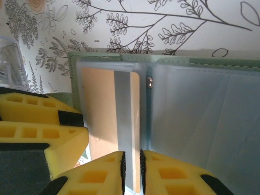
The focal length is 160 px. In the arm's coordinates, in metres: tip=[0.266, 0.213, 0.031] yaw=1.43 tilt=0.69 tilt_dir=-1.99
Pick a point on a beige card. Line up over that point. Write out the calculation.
Beige card: at (102, 110)
Where the gripper would land: (138, 153)
Error right in the image ≈ -0.031 m
Error up in the image ≈ 0.021 m
Image right, in the arm's axes = (cos(yaw), sin(yaw)) = (cos(1.43), sin(1.43)) = (0.140, 0.990)
Image up, in the arm's axes = (-sin(yaw), cos(yaw)) = (-0.990, 0.140)
Move = error right × image right + error up × image up = -0.031 × (0.140, 0.990) + 0.021 × (-0.990, 0.140) = (-0.025, -0.028) m
Target = tip + move = (0.266, 0.213) + (-0.025, -0.028) = (0.241, 0.185) m
Length of the move = √((-0.025)² + (-0.028)²) = 0.038 m
Already lined up (within 0.02 m)? 0.038 ≥ 0.02, so no
